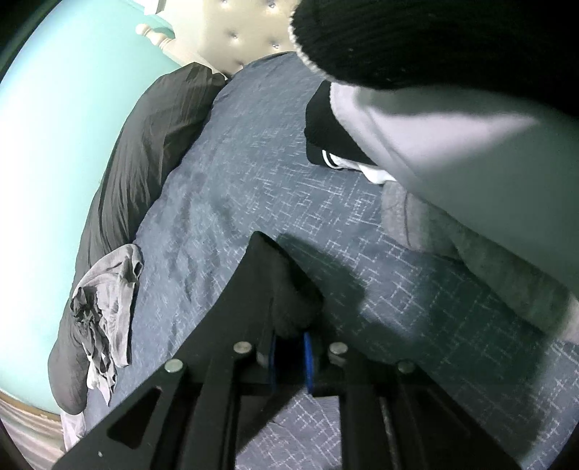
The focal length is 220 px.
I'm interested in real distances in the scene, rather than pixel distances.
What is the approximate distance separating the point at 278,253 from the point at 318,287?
37mm

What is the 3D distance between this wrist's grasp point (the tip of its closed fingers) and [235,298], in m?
0.055

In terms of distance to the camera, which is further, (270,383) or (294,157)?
(294,157)

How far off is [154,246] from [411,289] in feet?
1.533

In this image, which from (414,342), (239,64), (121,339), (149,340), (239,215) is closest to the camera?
(414,342)

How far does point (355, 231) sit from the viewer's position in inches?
5.58

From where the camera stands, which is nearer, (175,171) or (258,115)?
(258,115)

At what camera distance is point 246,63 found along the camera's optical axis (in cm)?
50.5

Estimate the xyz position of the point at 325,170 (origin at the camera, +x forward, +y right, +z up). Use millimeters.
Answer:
(178, 32, 65)

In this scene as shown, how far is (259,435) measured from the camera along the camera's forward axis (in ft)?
0.379

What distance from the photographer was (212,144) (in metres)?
0.448

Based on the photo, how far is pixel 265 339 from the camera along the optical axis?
8.7 centimetres

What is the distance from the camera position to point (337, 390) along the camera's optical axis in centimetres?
6.5

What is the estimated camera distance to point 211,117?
0.555 m

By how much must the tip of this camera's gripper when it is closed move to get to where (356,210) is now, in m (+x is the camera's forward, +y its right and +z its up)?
(0.018, 0.046, 0.062)

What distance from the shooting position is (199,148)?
1.656 feet

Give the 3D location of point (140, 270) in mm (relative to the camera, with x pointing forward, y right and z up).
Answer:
(431, -341, -54)

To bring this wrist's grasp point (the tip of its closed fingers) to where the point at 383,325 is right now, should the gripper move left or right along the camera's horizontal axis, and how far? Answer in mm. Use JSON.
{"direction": "right", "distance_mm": 49}

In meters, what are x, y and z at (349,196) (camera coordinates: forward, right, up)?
(0.154, 0.045, 0.037)

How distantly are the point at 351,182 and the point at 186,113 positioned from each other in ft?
1.989

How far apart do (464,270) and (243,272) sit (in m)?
0.153

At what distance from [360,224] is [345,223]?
12 millimetres

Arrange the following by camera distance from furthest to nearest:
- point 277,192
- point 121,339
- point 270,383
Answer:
point 121,339
point 277,192
point 270,383

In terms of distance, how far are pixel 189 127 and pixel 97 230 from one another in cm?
44.1

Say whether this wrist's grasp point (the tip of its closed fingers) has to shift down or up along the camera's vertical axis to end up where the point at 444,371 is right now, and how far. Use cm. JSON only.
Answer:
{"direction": "down", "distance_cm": 2.0}

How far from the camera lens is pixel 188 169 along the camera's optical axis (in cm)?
48.3
